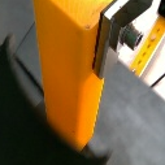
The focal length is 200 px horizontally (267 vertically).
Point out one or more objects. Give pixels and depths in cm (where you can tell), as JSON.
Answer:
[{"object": "dark fixture", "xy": [22, 156], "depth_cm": 15.5}, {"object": "yellow cable", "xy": [157, 33]}]

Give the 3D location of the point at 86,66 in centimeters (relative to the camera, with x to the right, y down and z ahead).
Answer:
(0.2, -0.7, 12.9)

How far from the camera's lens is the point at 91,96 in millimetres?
162

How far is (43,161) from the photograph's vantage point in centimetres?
14.7

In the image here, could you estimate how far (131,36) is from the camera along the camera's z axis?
108mm

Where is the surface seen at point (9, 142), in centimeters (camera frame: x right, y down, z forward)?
(-6.0, 3.7, 16.2)

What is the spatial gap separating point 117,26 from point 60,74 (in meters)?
0.058

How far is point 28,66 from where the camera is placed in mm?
456

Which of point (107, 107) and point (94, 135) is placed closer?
point (94, 135)

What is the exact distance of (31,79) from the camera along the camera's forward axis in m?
0.444

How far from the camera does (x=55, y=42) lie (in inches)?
5.10

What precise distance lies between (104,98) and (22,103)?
0.292m

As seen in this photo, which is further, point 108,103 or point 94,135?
point 108,103

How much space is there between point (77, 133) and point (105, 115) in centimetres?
23.6

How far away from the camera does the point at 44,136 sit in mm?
149

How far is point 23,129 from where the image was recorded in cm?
15.8

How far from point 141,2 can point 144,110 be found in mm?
356

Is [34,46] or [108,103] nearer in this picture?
[108,103]
